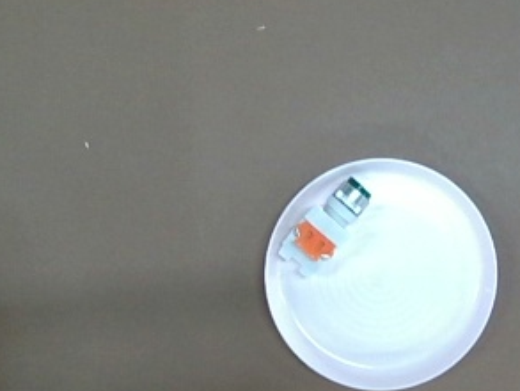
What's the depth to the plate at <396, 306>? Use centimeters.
I'd estimate 56.3 centimeters.
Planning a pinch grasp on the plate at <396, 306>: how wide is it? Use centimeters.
Probably around 18.5 centimeters.
